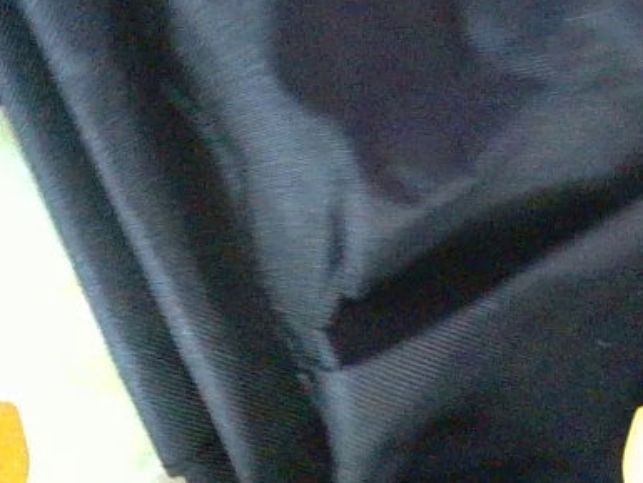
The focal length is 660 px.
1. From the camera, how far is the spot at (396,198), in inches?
About 6 in
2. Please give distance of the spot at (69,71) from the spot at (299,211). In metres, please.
About 0.06 m
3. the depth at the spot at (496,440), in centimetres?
About 21 cm
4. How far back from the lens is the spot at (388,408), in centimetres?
About 17 cm
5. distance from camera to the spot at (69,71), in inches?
About 6 in
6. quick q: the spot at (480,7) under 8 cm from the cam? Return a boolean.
False
